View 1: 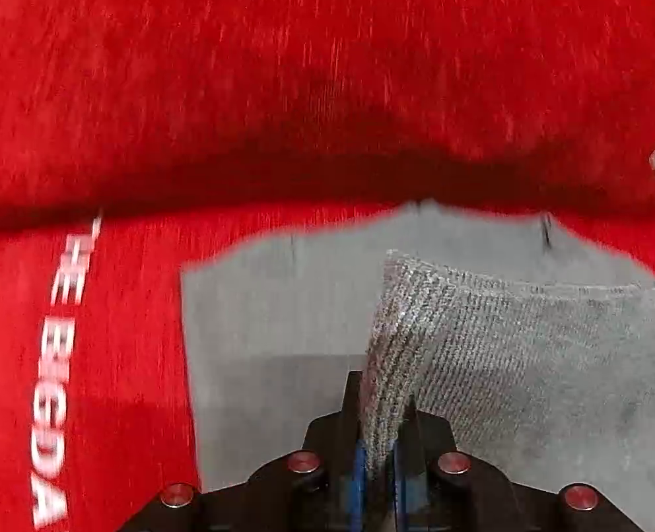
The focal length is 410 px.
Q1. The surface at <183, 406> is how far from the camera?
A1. About 10.7 inches from the camera.

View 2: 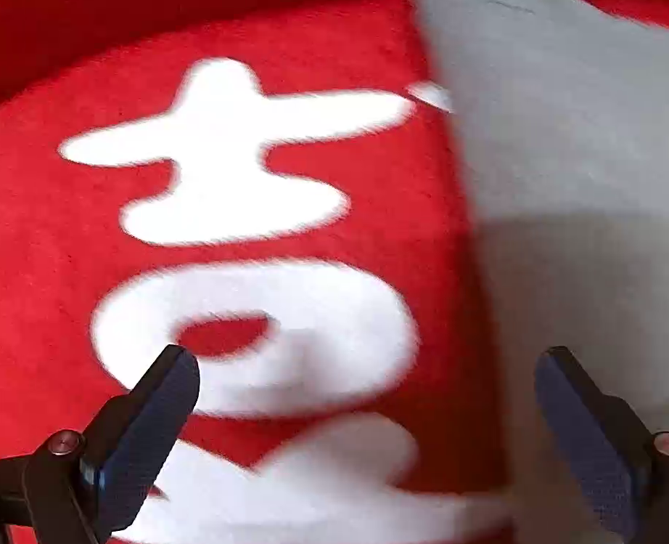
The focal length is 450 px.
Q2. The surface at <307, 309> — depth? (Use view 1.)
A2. Approximately 11.6 inches.

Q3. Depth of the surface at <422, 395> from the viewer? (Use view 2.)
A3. It's 7.4 inches away.

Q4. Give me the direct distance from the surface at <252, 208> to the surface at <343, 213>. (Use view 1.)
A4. Estimated: 3.1 inches.

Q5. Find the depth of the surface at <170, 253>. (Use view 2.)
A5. Estimated at 8.2 inches.

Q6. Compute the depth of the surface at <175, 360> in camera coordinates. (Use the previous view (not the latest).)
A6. Depth: 11.3 inches.

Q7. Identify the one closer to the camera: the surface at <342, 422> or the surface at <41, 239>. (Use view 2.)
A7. The nearer one is the surface at <342, 422>.

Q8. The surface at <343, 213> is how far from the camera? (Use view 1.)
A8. Depth: 13.9 inches.

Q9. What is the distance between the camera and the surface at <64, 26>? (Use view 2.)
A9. It's about 7.5 inches away.

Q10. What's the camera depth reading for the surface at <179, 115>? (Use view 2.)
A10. About 8.7 inches.

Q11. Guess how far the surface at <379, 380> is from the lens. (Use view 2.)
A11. Roughly 7.5 inches from the viewpoint.

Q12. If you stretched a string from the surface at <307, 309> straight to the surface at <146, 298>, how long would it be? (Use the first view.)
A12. My estimate is 5.3 inches.

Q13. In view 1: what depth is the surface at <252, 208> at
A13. Close to 13.8 inches.

